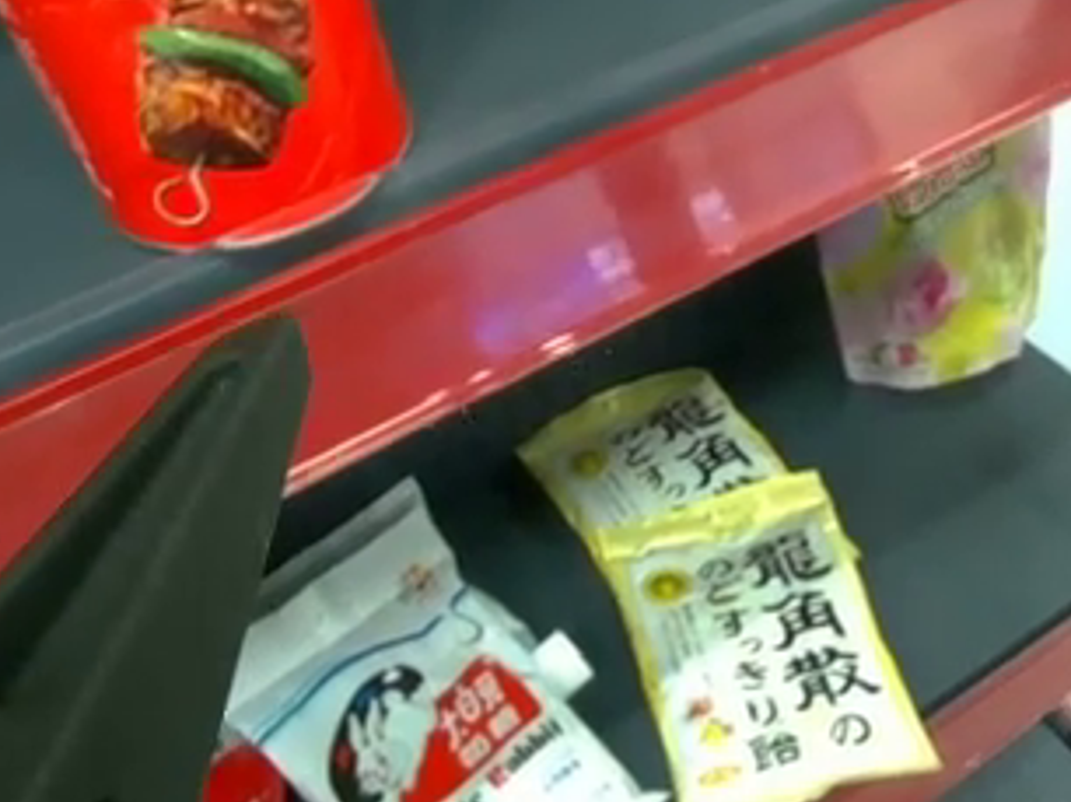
Tell me how wide the yellow packet at pixel (768,670) is. (in inches) Round it.
=> 5
Give the depth of the yellow packet at pixel (768,670) relative to the camera. (in inches) Round it.
=> 23
